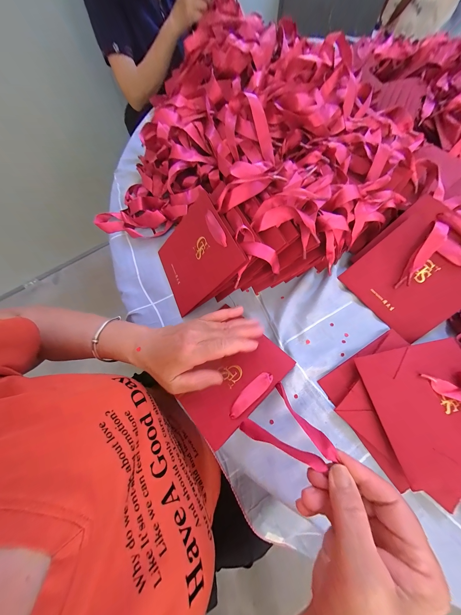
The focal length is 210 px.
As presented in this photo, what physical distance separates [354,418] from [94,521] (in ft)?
0.899

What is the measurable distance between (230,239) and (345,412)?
0.266 metres

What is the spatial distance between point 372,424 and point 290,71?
22.24 inches

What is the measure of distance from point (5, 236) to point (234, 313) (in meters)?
0.378

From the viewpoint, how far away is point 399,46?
536 mm

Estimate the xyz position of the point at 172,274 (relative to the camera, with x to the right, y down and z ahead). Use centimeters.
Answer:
(-9.8, -5.6, 34.5)

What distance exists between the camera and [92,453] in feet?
0.579

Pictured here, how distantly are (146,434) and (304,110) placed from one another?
1.777 ft

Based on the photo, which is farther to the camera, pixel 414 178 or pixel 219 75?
pixel 219 75

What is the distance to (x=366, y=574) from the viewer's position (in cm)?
11.8

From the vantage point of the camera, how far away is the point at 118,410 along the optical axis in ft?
0.679

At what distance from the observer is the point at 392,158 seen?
1.107ft

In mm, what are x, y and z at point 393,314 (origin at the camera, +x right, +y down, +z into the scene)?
(245, 10, 309)

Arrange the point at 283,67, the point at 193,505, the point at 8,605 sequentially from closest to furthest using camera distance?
the point at 8,605
the point at 193,505
the point at 283,67

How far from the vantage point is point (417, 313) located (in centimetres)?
29.9

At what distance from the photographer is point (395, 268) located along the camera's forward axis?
31.2cm

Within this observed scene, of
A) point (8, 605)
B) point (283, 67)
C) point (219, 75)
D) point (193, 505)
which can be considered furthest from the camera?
point (219, 75)

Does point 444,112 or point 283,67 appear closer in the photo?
point 283,67

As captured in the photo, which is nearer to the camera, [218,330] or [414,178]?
[218,330]

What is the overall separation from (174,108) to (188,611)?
65.2 cm

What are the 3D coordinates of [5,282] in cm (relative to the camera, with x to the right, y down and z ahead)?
(-37.9, -4.1, 34.6)

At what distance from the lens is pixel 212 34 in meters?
0.399

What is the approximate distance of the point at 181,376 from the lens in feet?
0.751
